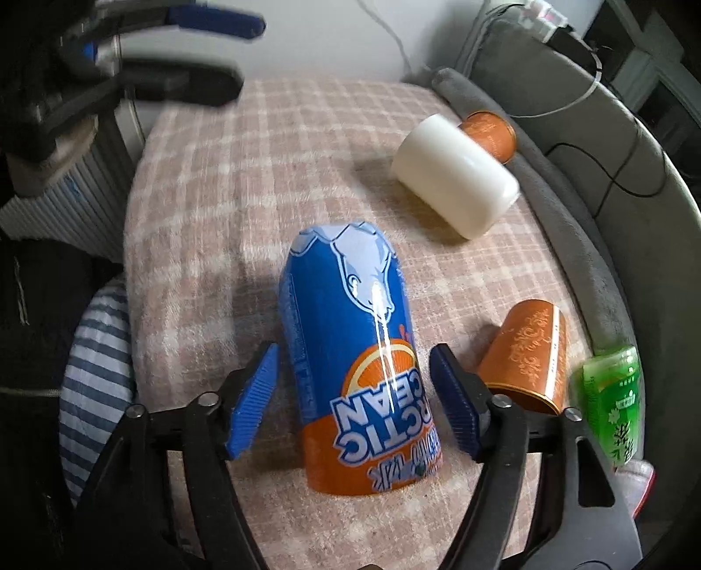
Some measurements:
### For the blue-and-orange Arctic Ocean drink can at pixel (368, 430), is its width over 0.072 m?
no

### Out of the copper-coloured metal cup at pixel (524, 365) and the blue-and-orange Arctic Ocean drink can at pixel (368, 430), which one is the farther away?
the copper-coloured metal cup

